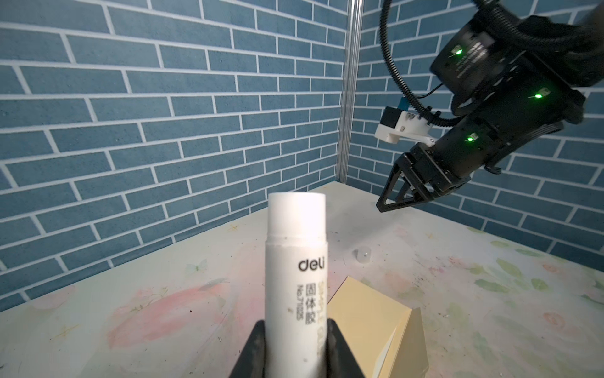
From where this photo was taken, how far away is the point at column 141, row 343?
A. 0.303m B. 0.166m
A. 0.303m
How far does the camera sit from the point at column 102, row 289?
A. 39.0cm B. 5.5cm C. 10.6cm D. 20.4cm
A. 39.0cm
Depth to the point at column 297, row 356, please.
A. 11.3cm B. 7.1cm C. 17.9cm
B. 7.1cm
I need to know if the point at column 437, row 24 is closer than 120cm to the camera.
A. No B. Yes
B. Yes
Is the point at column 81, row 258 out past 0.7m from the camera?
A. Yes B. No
B. No
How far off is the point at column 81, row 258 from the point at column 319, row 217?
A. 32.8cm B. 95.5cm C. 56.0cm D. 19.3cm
C. 56.0cm
